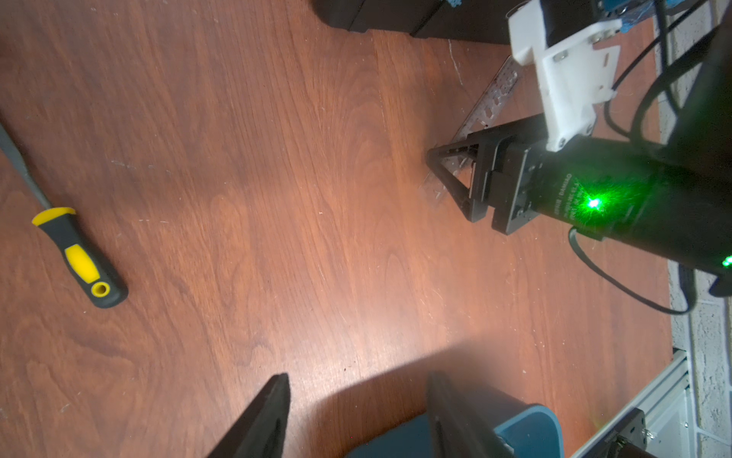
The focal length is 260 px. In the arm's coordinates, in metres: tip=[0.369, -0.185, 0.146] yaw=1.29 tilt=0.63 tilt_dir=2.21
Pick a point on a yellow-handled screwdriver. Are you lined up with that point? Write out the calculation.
Yellow-handled screwdriver: at (92, 271)
Spot straight below the gripper: (298, 299)
Offset right in the image ≈ -0.125 m
Offset up in the image ≈ 0.030 m
Image right, in the arm's axes = (cos(yaw), sin(yaw)) = (cos(1.29), sin(1.29)) = (0.277, 0.961)
Image up, in the arm's axes = (-sin(yaw), cos(yaw)) = (-0.961, 0.277)
Move = offset right × image right + offset up × image up = -0.125 × (0.277, 0.961) + 0.030 × (-0.961, 0.277) = (-0.063, -0.112) m
Target = tip + move = (0.369, -0.185) + (-0.063, -0.112) = (0.306, -0.297) m
Length of the move = √((-0.063)² + (-0.112)²) = 0.129 m
Lined up (within 0.02 m)? 0.129 ≥ 0.02, so no
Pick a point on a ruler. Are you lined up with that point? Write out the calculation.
Ruler: at (458, 163)
Spot straight below the gripper: (298, 299)
Offset right in the image ≈ 0.152 m
Offset up in the image ≈ 0.118 m
Image right, in the arm's axes = (cos(yaw), sin(yaw)) = (cos(1.29), sin(1.29)) = (0.277, 0.961)
Image up, in the arm's axes = (-sin(yaw), cos(yaw)) = (-0.961, 0.277)
Move = offset right × image right + offset up × image up = 0.152 × (0.277, 0.961) + 0.118 × (-0.961, 0.277) = (-0.071, 0.179) m
Target = tip + move = (0.369, -0.185) + (-0.071, 0.179) = (0.298, -0.006) m
Length of the move = √((-0.071)² + 0.179²) = 0.193 m
Lined up (within 0.02 m)? 0.193 ≥ 0.02, so no
